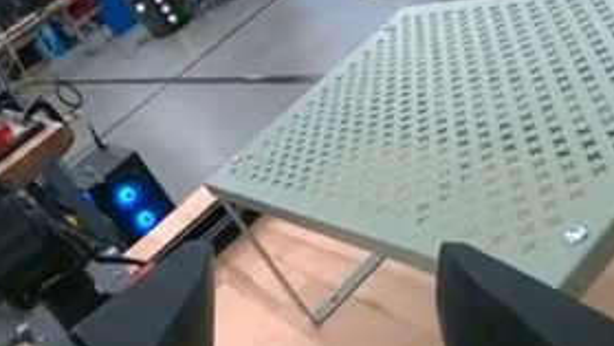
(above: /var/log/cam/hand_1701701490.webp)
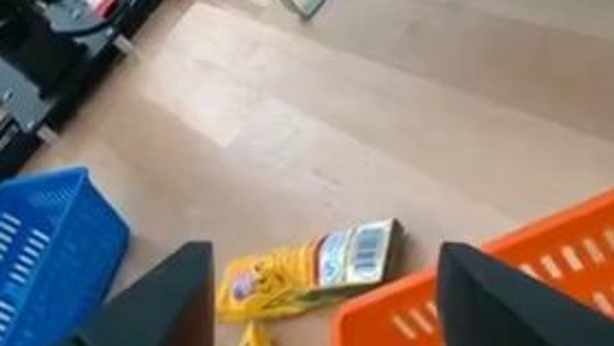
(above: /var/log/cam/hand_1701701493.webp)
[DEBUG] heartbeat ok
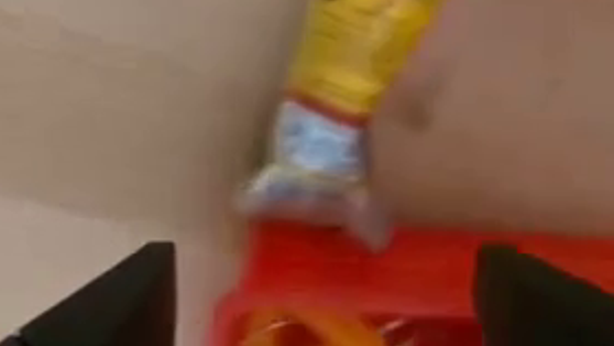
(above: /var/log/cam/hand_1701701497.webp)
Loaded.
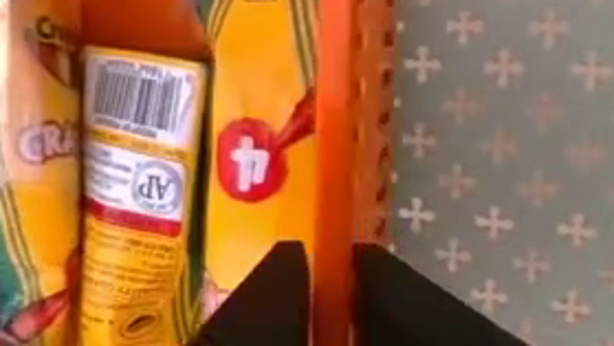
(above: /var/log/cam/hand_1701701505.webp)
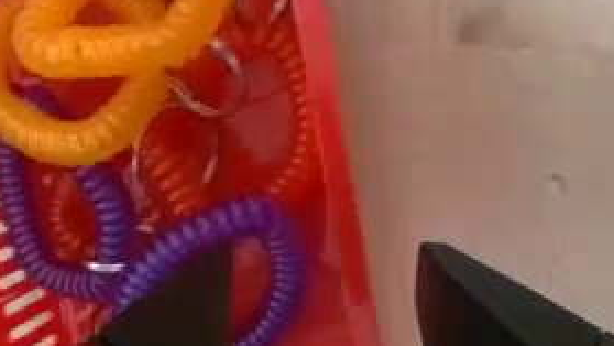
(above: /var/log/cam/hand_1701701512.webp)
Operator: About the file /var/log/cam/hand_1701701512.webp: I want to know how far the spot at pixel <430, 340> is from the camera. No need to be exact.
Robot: Around 0.10 metres.
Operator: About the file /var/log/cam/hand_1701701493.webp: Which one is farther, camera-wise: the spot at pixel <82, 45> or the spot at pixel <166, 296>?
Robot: The spot at pixel <82, 45> is deeper.
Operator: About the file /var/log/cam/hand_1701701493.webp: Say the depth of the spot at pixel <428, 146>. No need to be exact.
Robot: That's 0.36 metres.
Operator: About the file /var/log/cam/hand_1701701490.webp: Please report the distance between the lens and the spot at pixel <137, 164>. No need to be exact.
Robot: Somewhere near 2.56 metres.
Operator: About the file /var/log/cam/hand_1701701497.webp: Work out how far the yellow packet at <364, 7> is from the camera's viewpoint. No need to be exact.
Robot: I'd estimate 0.15 metres.
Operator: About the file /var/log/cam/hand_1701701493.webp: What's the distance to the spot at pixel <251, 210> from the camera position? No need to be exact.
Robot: Looks like 0.41 metres.
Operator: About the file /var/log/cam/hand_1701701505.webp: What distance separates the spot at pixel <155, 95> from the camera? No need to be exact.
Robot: 0.16 metres from the camera.
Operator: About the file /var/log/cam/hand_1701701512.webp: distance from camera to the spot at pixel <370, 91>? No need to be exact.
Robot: The depth is 0.16 metres.
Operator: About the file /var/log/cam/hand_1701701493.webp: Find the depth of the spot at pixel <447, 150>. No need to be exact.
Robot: Maybe 0.35 metres.
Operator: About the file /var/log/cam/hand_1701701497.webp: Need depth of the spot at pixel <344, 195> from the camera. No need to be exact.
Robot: It's roughly 0.17 metres from the lens.
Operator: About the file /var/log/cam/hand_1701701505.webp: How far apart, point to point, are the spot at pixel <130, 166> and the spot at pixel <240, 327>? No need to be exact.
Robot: About 0.10 metres.
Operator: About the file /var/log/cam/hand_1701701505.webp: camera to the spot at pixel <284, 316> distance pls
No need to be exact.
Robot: Depth: 0.08 metres.
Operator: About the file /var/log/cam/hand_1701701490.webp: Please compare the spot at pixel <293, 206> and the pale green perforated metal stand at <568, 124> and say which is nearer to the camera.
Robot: The pale green perforated metal stand at <568, 124> is closest.
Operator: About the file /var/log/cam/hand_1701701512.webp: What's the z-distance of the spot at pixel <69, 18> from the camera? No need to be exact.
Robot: It's roughly 0.15 metres from the lens.
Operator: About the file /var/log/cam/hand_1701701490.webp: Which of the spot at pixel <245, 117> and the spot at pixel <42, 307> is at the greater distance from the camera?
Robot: That's the spot at pixel <245, 117>.
